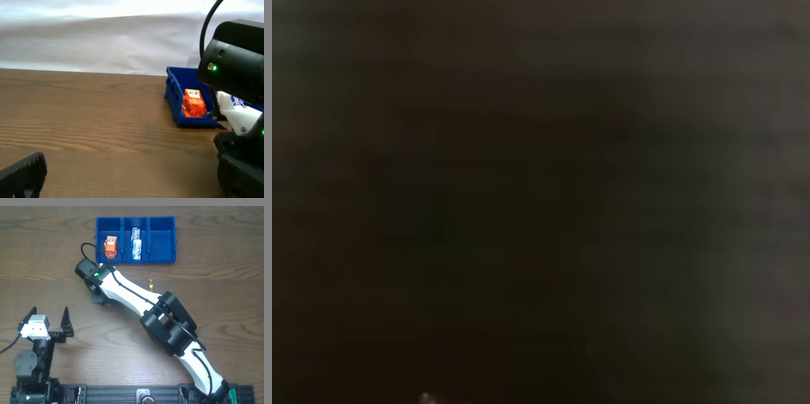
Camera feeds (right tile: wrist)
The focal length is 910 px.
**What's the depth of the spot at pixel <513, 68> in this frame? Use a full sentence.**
Measured from the camera, the spot at pixel <513, 68> is 9.0 cm away.

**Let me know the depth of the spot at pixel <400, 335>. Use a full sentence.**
The z-distance from the camera to the spot at pixel <400, 335> is 9.2 cm.

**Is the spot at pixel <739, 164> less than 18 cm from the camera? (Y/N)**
Y

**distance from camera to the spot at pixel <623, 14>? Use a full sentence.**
The estimated depth of the spot at pixel <623, 14> from the camera is 9.1 cm.

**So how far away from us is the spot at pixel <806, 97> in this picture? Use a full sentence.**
The spot at pixel <806, 97> is at a depth of 9.5 cm.

